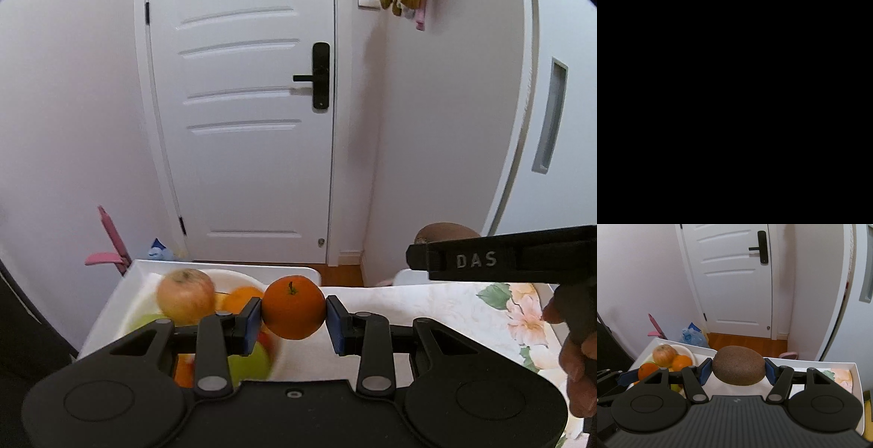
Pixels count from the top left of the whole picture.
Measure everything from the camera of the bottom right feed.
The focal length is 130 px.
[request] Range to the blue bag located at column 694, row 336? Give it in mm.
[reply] Around 994 mm
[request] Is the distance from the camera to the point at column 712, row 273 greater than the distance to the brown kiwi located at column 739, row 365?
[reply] Yes
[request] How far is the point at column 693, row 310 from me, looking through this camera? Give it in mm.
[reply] Around 1354 mm
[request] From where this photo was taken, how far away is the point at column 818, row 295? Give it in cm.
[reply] Around 35.5 cm
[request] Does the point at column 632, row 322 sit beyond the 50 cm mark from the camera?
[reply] Yes
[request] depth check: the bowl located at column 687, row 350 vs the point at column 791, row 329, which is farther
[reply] The point at column 791, row 329
